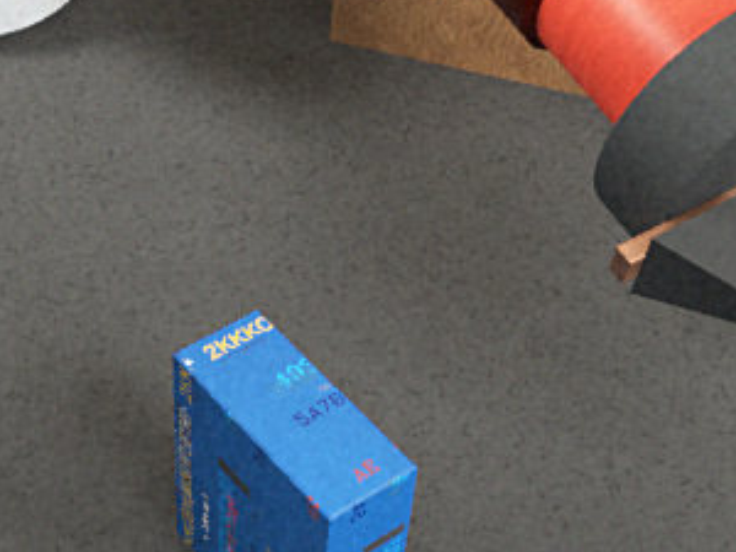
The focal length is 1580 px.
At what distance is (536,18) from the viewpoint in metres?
0.45

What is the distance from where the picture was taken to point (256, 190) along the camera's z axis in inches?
22.92

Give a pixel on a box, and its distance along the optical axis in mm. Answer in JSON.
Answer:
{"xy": [290, 496], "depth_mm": 392}

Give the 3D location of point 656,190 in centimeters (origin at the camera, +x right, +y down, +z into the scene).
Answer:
(7.2, -2.1, 40.3)

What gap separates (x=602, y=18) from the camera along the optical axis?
0.43m

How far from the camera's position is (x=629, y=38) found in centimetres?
42.2

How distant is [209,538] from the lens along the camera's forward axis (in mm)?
450

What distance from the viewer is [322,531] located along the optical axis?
0.39 meters

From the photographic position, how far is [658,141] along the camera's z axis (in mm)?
400

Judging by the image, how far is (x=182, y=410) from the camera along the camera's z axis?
0.42m

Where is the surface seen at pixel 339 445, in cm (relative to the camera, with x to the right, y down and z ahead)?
(-0.7, 4.3, 39.5)
